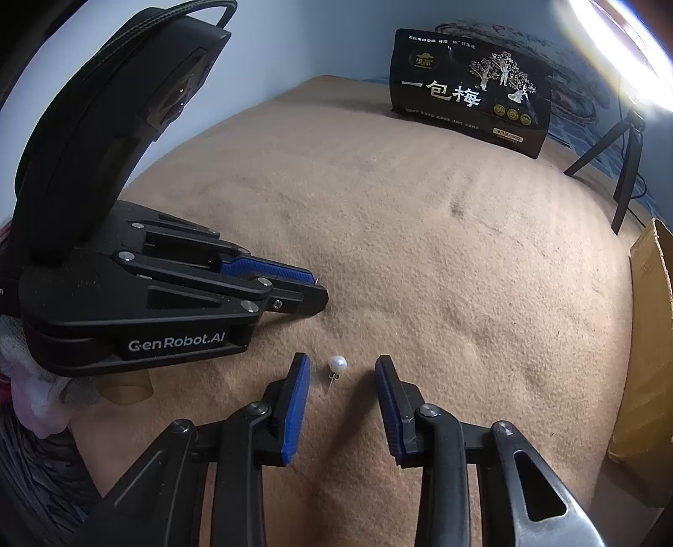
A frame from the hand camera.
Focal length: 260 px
What's the distance between the spot at (232, 392) and the spot at (441, 120) (centimeters)? Number only. Answer: 41
From where the camera sits, does the spot at (349, 438) lie nearer than the spot at (409, 255)? Answer: Yes.
Estimate how far from the lens the spot at (414, 475) is. [centimeters] Number only. Answer: 10
How far into the scene is the spot at (441, 120), counting from the camera (centimeters)? Number only. Answer: 29
How far into the scene is the spot at (540, 250), counting from the camera (centimeters)? Number only. Answer: 16
Which one is more in the foreground, the spot at (232, 392) or the spot at (353, 147)? Answer: spot at (232, 392)
how far between the spot at (349, 438) and the spot at (540, 250)
[centimeters] Number only. Answer: 20
